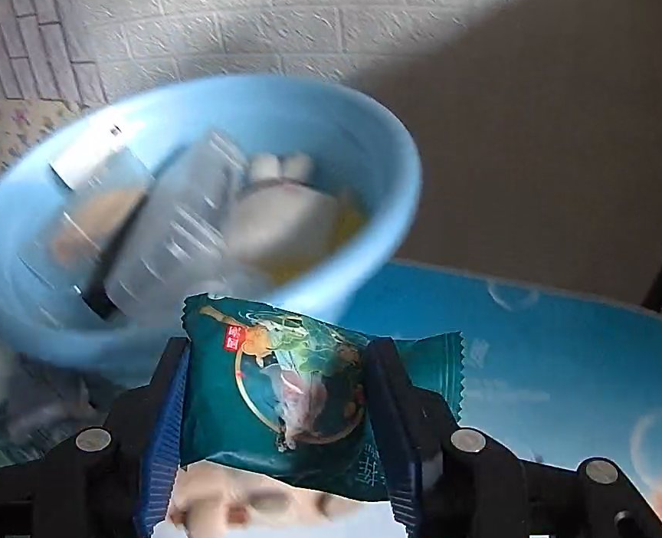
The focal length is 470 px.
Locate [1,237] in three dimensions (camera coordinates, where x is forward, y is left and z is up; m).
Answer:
(0.216, 0.183, 0.014)

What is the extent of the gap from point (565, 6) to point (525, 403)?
1.640ft

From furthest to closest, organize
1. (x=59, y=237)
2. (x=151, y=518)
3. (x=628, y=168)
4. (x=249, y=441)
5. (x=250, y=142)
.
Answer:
1. (x=628, y=168)
2. (x=250, y=142)
3. (x=59, y=237)
4. (x=249, y=441)
5. (x=151, y=518)

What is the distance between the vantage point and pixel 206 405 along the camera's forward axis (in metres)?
0.103

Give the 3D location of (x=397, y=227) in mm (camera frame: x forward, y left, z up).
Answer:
(185, -26, 16)

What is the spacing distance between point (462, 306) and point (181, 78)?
0.654 m

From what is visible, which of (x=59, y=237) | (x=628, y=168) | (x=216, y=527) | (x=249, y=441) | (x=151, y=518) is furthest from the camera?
(x=628, y=168)

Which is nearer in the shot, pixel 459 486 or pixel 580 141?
pixel 459 486

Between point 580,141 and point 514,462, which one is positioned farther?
point 580,141

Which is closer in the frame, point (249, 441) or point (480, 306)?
point (249, 441)

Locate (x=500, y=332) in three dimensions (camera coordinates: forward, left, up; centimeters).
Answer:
(25.7, -9.8, -3.8)

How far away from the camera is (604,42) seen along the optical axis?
47.9cm

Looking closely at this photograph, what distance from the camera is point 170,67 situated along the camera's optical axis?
0.710 m

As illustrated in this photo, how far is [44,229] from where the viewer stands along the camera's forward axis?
250 millimetres

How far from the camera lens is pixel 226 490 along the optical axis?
16.1 centimetres

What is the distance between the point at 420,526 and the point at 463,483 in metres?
0.010

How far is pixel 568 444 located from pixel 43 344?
238 mm

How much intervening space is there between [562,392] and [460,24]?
491 millimetres

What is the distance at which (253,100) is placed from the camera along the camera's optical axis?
1.028 feet

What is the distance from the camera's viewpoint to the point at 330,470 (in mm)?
106

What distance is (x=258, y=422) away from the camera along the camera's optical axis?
10.4 cm

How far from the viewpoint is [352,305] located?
27.9 cm

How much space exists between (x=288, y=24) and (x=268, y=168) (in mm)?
417
